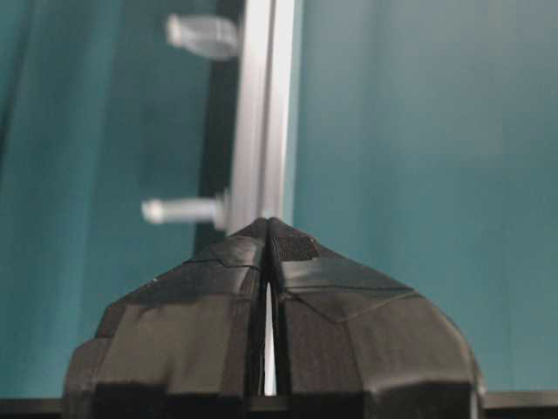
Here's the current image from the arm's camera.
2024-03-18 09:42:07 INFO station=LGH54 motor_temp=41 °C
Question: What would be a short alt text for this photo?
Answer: Dark gripper fingers before a blurry teal background

Question: please estimate depth for the rail located at column 262, row 114
Answer in centimeters. Number only.
Answer: 34.3

Question: Any idea how far the spot at pixel column 418, row 194 is from the spot at pixel column 393, row 54? Answer in centimeters. Number only.
Answer: 10.0

Question: The spot at pixel column 302, row 109 is how far from the spot at pixel column 57, row 56? Answer in centimeters. Number only.
Answer: 17.1

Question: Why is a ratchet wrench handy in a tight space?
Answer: It can turn a fastener with short back-and-forth swings without being lifted off and repositioned.

Question: What's the spatial distance between the rail located at column 262, row 114 and the spot at pixel column 303, row 21? Answer in centimeters. Number only.
Answer: 9.1

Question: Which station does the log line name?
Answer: LGH54

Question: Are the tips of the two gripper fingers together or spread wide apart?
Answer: The fingertips are together.

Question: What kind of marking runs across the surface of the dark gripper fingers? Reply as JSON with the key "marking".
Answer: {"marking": "thin lines like creases or seams"}

